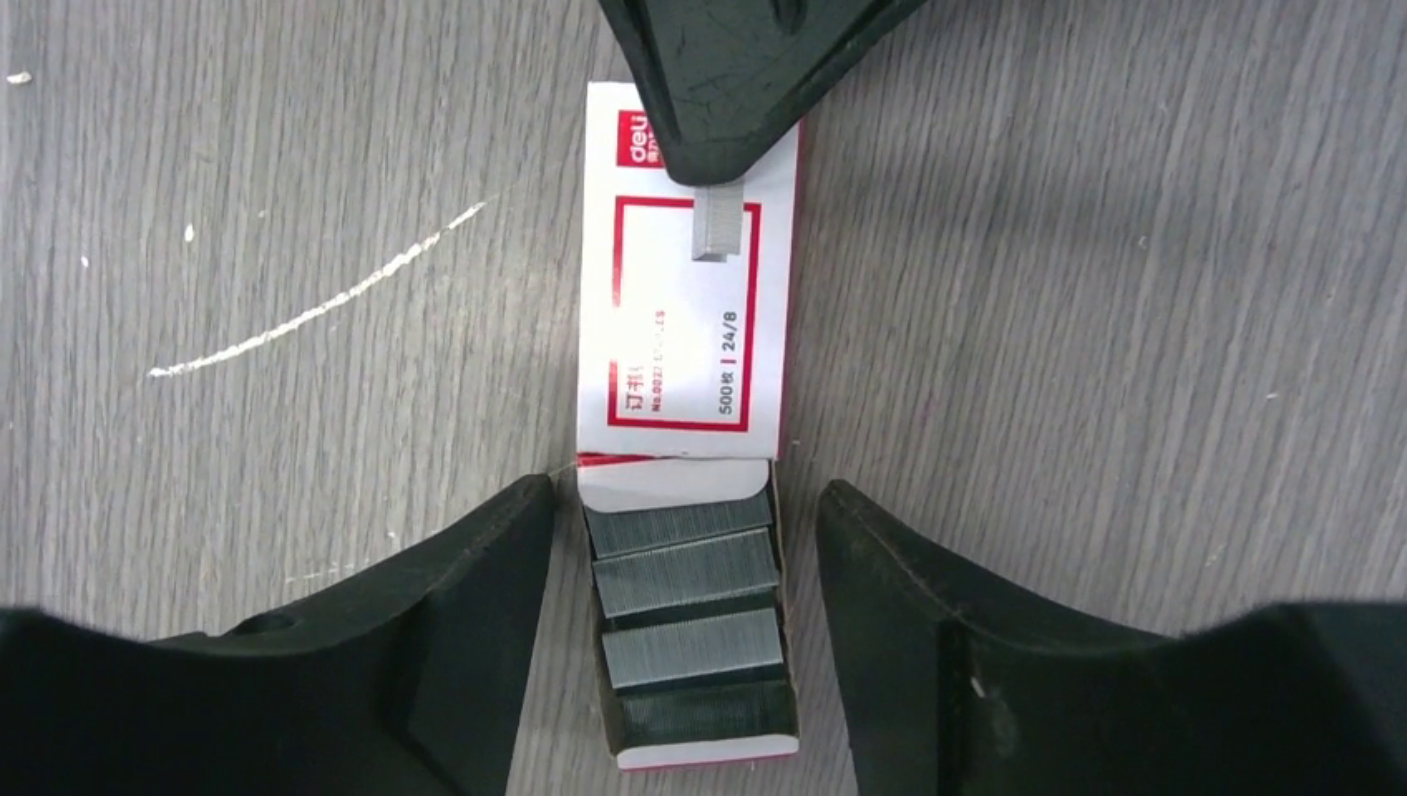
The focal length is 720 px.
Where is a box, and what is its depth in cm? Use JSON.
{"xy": [681, 314], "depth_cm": 13.4}
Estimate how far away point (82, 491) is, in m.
0.154
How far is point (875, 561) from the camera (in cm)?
10.2
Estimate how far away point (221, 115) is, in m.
0.142
